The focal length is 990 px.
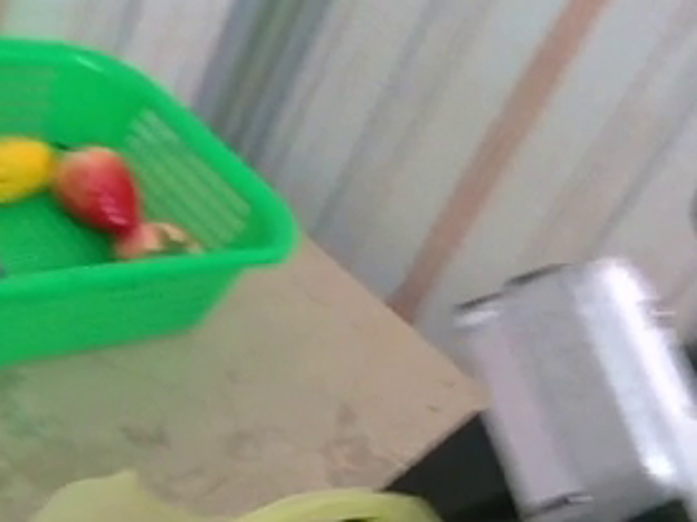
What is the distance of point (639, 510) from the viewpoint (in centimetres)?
15.4

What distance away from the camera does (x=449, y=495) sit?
8.34 inches

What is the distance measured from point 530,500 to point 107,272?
427mm

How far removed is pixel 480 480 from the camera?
21.1 centimetres

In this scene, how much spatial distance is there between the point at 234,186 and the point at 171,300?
119 millimetres

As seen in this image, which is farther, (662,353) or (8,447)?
(8,447)

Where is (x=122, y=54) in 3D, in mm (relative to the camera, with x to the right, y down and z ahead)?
(-192, -175, 862)

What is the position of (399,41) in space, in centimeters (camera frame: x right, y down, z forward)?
(4.6, -19.4, 89.7)

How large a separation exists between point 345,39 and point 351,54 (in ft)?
0.049

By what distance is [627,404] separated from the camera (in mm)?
151

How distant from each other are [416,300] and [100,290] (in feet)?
1.386

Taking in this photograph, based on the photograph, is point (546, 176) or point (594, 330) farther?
point (546, 176)

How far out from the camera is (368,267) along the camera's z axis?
94.9 cm

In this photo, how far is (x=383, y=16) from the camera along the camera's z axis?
2.958 ft

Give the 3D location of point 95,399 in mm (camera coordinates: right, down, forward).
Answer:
(-157, 86, 609)

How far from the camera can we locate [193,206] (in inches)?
29.32

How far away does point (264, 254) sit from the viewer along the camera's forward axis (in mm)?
653

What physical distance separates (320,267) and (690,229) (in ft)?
1.018

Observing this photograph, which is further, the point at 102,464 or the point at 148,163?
the point at 148,163

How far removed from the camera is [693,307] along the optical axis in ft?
2.566

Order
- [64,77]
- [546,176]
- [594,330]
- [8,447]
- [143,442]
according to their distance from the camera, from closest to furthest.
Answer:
[594,330], [8,447], [143,442], [64,77], [546,176]

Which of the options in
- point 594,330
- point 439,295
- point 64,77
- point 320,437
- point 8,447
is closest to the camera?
point 594,330
